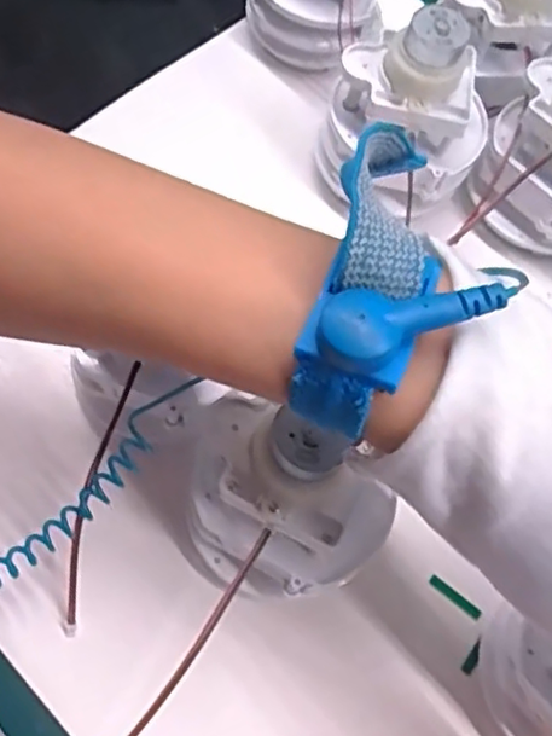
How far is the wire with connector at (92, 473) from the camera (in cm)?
25.8
